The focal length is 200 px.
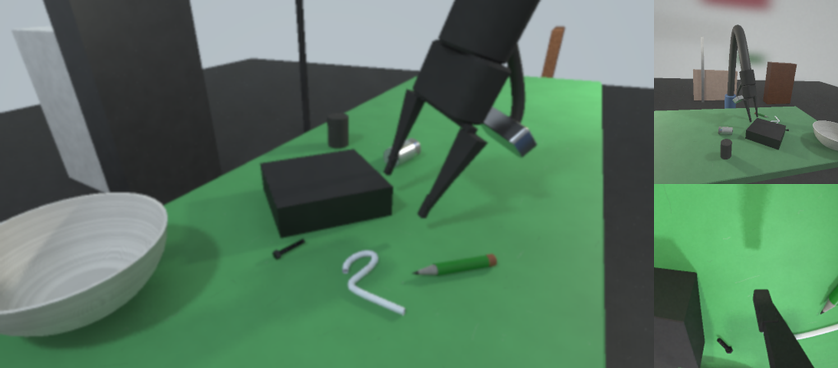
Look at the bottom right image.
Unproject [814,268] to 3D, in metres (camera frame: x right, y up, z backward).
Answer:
(0.050, 0.005, -0.140)

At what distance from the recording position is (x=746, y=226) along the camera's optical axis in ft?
0.377

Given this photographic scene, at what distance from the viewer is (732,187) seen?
96 mm

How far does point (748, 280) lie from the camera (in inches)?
6.04

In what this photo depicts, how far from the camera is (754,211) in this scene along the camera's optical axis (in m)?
0.107

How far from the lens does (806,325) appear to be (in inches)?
8.26

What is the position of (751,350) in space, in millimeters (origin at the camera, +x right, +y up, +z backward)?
(10, -105, -274)

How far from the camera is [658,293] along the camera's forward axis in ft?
0.430

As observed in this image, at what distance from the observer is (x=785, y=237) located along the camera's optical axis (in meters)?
0.120

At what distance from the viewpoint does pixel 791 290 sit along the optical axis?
0.527 feet

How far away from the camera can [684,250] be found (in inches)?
5.20
